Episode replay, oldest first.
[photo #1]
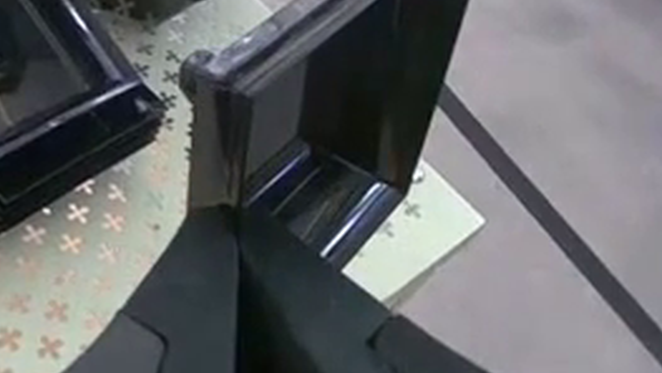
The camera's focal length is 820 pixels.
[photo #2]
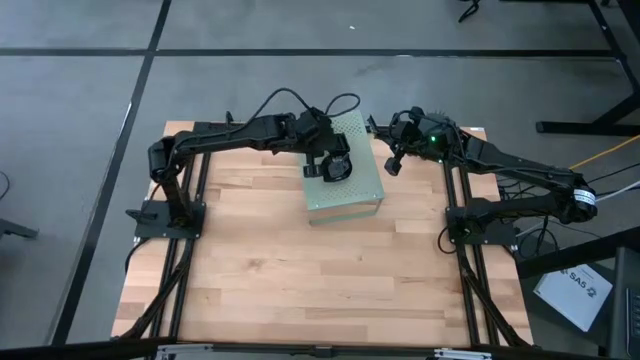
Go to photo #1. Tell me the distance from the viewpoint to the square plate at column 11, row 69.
23.4cm
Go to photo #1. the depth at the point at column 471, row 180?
192.2cm
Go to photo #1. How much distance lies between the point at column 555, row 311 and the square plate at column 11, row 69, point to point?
166.5cm
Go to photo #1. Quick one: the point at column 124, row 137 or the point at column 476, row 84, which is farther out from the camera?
The point at column 476, row 84
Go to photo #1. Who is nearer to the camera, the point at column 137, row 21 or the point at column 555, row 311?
The point at column 137, row 21
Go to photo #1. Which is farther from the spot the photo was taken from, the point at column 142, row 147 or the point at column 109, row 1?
The point at column 109, row 1
